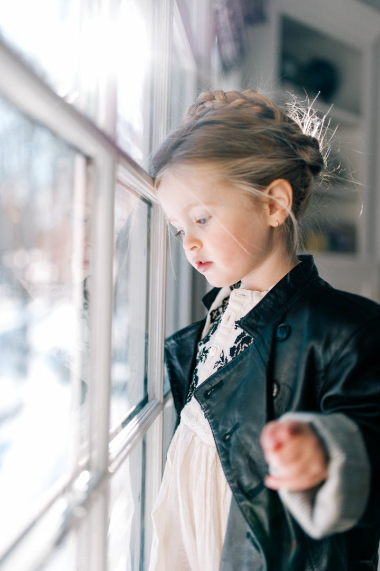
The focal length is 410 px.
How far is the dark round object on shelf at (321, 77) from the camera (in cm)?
248.4
